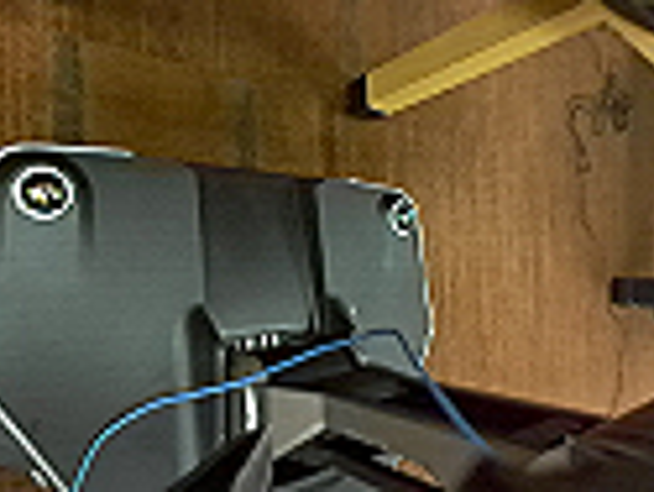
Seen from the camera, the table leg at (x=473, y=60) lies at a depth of 874 mm.
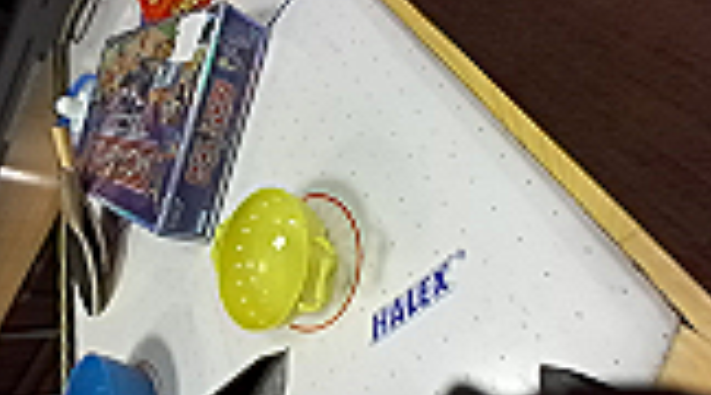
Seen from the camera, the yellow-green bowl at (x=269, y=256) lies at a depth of 368 mm.
